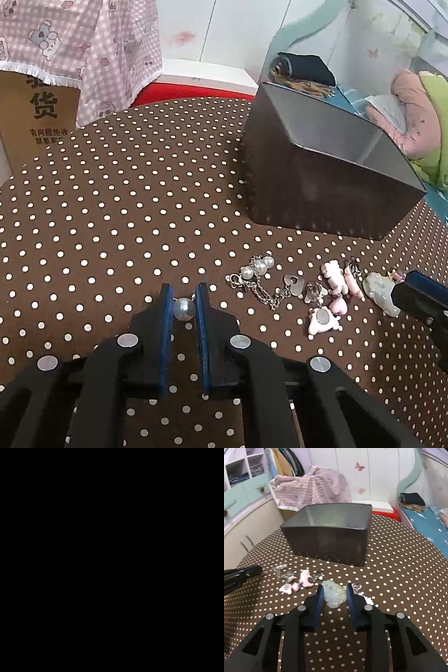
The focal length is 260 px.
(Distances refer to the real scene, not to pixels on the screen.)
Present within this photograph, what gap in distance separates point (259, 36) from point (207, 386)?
1633 millimetres

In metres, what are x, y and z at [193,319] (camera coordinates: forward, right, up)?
(0.131, -0.015, -0.050)

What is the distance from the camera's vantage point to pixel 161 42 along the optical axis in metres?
1.16

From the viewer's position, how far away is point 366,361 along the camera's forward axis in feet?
0.46

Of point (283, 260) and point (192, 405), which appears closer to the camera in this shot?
point (192, 405)

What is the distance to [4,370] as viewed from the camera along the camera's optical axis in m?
0.08

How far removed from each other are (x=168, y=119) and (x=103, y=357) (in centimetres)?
23.1

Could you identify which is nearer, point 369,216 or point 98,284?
point 98,284

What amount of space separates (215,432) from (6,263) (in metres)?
0.15

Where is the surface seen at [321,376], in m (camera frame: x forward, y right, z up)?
(0.059, 0.028, -0.041)

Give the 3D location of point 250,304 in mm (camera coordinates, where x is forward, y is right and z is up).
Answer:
(146, 16, -46)

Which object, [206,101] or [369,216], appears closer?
[369,216]

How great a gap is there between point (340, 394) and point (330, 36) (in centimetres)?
180.5

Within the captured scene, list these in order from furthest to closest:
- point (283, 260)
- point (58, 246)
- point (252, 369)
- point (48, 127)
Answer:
point (48, 127) > point (283, 260) > point (58, 246) > point (252, 369)

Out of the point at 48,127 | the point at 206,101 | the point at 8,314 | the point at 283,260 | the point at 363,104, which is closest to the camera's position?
the point at 8,314

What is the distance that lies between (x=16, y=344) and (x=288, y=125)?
261 millimetres

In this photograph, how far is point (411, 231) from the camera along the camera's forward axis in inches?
9.87

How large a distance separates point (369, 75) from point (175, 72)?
4.566ft

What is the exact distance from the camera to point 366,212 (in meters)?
0.18

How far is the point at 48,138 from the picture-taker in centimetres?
74.0

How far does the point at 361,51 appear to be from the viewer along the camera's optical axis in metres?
1.30

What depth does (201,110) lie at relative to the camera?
0.27 metres

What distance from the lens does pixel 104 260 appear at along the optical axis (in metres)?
0.14
